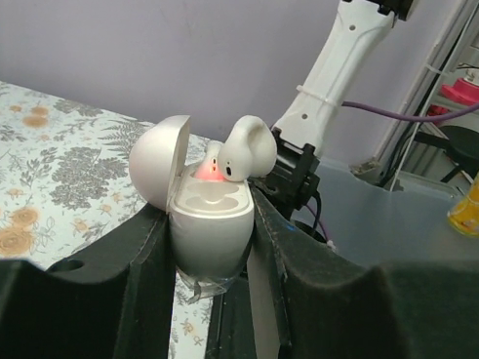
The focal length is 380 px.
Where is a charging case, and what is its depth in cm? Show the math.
Pixel: (211, 212)
Endpoints: (158, 124), (238, 273)
Span in the image = sqrt((238 - 158)^2 + (273 - 124)^2) = 169 px
True span ≈ 4.9 cm
Distance from the camera = focal length * true span / span in the image = 380 * 4.9 / 169 = 11.0 cm
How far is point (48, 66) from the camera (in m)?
0.764
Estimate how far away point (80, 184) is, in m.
0.539
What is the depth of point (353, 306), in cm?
4.5
